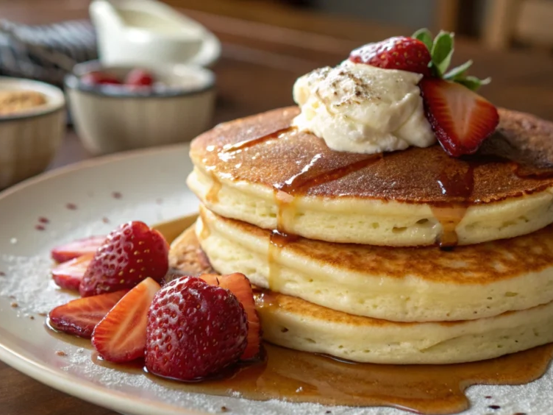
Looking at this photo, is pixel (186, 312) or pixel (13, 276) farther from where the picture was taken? Pixel (13, 276) is further.
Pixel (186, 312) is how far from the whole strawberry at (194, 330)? Looks like 0.6 centimetres.
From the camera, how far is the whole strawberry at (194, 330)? I'd estimate 36.0 centimetres.
